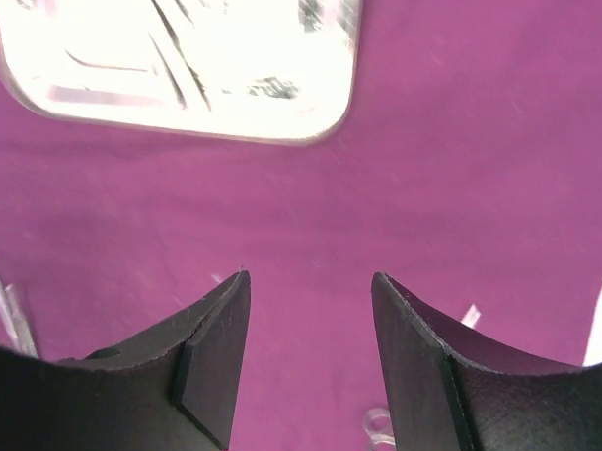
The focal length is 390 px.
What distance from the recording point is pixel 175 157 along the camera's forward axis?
283 millimetres

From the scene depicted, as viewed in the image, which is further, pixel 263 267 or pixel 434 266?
pixel 263 267

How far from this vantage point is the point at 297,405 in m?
0.33

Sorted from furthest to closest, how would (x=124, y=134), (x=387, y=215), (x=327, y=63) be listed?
(x=124, y=134)
(x=387, y=215)
(x=327, y=63)

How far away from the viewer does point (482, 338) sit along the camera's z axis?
82 mm

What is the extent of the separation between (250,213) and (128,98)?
0.12 m

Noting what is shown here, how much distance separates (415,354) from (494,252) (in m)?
0.20

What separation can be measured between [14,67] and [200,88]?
5.70 inches

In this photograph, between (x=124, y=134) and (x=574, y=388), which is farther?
(x=124, y=134)

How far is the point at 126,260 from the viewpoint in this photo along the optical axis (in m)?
0.32

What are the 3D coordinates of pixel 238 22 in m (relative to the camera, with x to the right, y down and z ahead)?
(-0.039, -0.127, 0.245)

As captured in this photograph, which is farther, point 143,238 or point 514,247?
point 143,238

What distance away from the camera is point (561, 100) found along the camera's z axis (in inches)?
8.60

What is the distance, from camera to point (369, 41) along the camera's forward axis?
23.2cm

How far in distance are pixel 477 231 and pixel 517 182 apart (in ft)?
0.13

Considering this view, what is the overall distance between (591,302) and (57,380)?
30.5 cm

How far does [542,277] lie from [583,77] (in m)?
0.12

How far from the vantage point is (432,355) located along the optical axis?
0.239ft

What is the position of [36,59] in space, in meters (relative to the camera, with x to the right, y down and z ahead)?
(-0.189, -0.118, 0.283)

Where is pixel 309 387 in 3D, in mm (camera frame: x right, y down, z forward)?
(7, 136, 323)

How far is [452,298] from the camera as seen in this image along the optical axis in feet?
0.89

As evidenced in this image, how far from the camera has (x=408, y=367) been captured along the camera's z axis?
92 mm

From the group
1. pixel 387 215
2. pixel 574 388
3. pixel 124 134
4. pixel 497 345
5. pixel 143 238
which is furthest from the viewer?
pixel 143 238
